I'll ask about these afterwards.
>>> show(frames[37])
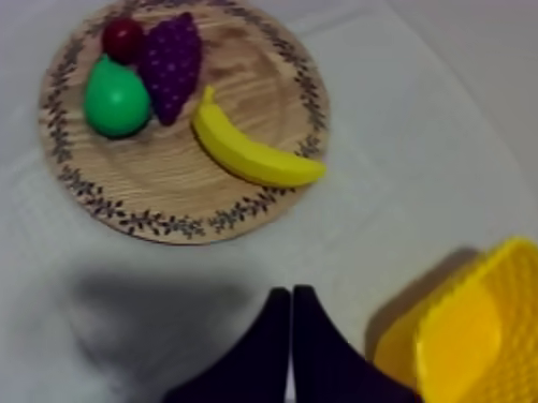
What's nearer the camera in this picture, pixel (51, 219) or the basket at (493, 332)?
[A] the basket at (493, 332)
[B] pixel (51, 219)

B

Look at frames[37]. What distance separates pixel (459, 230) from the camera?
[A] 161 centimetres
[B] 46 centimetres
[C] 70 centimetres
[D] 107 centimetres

B

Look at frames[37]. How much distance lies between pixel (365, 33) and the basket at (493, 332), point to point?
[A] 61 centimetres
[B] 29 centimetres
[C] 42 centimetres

C

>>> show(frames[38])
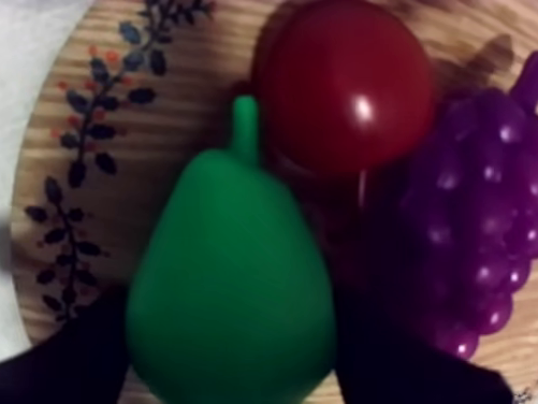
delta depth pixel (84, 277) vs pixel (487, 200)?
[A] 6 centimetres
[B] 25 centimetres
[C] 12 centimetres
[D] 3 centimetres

D

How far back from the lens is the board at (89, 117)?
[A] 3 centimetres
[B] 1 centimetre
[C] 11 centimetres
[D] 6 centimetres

C

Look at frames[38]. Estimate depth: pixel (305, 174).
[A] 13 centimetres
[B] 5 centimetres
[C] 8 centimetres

A

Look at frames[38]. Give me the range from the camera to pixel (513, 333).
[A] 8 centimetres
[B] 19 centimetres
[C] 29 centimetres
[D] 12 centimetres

B

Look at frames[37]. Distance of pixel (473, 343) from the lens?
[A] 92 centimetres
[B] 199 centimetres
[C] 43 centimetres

C

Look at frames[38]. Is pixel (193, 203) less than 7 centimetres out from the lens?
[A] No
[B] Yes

A

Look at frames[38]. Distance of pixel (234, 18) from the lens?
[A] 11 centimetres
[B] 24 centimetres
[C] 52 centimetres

A

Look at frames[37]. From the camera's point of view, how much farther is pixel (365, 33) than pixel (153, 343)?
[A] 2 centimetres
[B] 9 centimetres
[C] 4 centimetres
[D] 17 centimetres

D

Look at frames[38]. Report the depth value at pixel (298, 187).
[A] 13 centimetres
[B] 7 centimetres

A

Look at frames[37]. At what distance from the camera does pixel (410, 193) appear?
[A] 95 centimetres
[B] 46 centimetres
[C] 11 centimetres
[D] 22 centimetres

B

